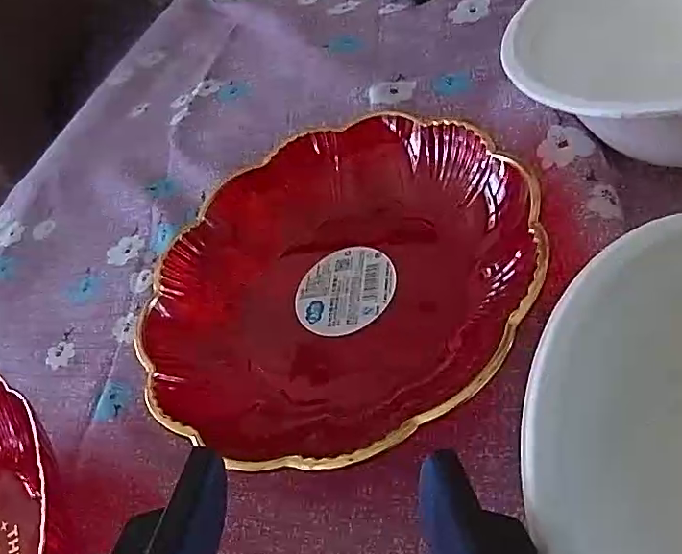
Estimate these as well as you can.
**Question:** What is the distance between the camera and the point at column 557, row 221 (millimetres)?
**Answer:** approx. 203 mm

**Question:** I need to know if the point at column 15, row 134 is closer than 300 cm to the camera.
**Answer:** yes

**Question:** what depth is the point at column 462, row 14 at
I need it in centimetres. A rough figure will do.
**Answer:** approx. 33 cm

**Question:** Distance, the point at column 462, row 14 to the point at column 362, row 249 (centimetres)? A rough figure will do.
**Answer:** approx. 19 cm

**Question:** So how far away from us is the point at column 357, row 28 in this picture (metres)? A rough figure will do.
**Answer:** approx. 0.37 m

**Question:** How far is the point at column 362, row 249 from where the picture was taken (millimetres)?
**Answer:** approx. 248 mm

